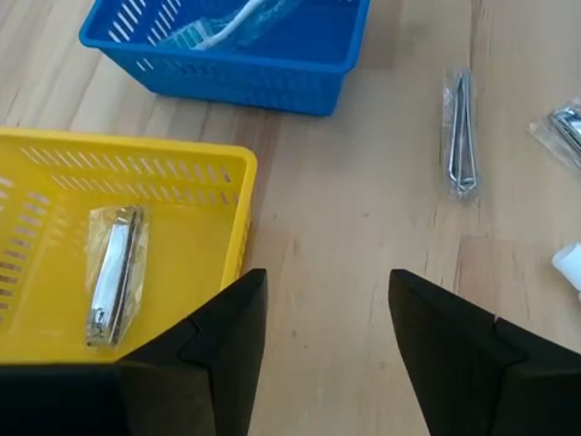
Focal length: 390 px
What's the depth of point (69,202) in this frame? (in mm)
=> 239 mm
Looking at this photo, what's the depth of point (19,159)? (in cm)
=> 21.1 cm
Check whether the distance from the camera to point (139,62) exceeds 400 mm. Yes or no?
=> no
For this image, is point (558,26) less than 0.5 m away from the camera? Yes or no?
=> yes
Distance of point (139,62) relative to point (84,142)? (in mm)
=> 61 mm
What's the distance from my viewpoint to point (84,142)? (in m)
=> 0.192 m
